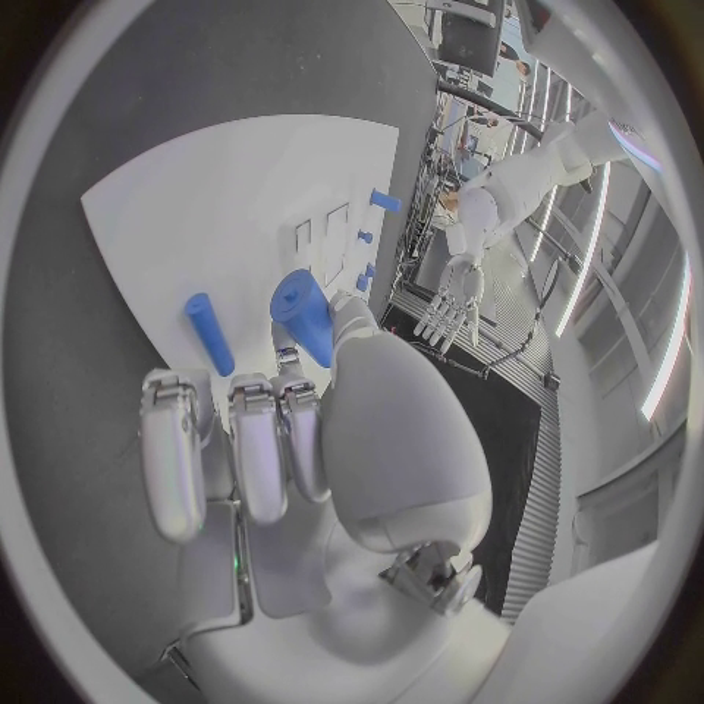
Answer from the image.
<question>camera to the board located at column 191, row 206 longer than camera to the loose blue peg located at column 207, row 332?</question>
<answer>No</answer>
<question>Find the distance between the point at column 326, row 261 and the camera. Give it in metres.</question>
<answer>I'd estimate 0.214 metres.</answer>
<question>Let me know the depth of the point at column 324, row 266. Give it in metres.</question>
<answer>The camera is 0.214 metres from the point at column 324, row 266.</answer>
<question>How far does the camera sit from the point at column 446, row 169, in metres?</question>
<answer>That's 0.755 metres.</answer>
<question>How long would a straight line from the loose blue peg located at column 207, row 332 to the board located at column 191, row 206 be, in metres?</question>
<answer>Just about 0.056 metres.</answer>
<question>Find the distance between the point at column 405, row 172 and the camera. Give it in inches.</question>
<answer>It's about 14.5 inches away.</answer>
